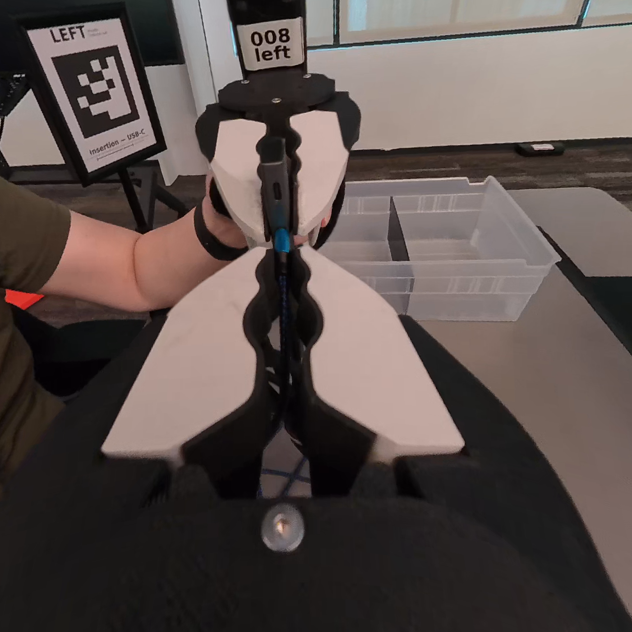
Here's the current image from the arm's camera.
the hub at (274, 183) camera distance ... 0.13 metres
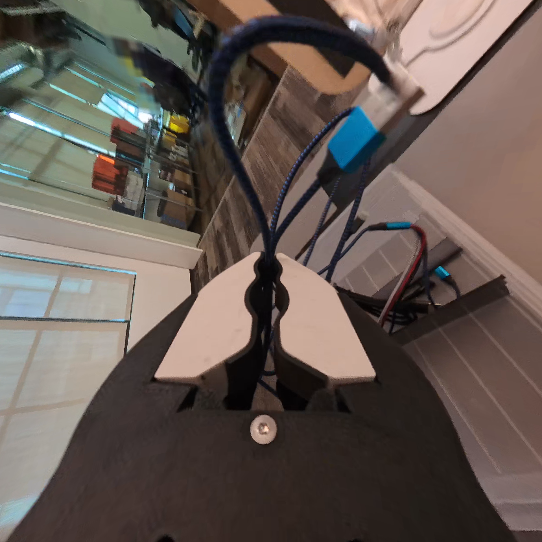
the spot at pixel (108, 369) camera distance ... 2.20 metres
